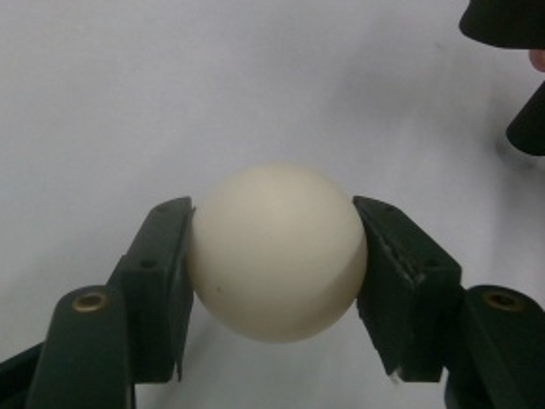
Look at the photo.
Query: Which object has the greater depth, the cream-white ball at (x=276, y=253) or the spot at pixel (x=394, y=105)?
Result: spot at pixel (x=394, y=105)
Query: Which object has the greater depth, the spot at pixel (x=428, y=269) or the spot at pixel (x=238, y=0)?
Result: spot at pixel (x=238, y=0)
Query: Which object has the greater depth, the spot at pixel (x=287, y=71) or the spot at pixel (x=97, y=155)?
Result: spot at pixel (x=287, y=71)
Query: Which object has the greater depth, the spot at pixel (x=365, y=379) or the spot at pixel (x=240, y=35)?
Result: spot at pixel (x=240, y=35)
